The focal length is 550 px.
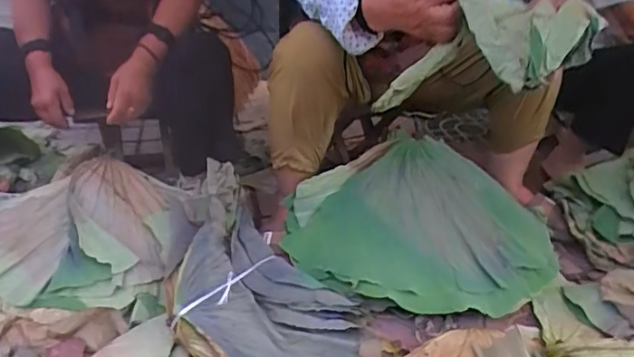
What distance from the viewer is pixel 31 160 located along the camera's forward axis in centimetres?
173.2

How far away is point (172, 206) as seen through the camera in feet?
3.80

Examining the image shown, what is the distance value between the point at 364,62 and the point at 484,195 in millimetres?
373

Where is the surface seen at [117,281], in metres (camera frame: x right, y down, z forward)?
(-0.363, 0.187, 1.006)

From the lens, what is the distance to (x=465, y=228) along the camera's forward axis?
110.2cm

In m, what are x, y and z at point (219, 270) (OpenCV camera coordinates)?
(-0.179, 0.169, 1.019)

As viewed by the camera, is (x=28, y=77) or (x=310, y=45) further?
(x=28, y=77)

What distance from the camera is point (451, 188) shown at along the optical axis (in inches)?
46.15

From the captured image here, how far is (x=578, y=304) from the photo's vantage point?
1.08 meters

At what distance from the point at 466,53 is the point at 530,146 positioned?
0.29 meters

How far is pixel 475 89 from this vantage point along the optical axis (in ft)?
4.05

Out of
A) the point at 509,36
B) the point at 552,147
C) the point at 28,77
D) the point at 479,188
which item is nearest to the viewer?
the point at 509,36

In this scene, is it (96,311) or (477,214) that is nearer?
(96,311)

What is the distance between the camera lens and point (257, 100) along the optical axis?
2.10 meters

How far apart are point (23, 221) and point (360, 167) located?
712 millimetres

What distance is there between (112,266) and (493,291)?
0.71 m

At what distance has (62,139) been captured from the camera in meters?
1.87

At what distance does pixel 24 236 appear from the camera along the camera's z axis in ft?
3.50

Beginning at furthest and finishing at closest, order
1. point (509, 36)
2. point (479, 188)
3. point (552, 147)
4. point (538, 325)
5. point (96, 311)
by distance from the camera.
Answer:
point (552, 147)
point (479, 188)
point (538, 325)
point (96, 311)
point (509, 36)

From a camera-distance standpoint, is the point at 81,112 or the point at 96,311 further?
the point at 81,112

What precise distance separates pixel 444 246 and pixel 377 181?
0.21 m

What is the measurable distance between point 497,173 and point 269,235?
0.57 meters

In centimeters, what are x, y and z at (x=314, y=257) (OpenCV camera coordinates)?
(-0.5, 16.2, 113.4)
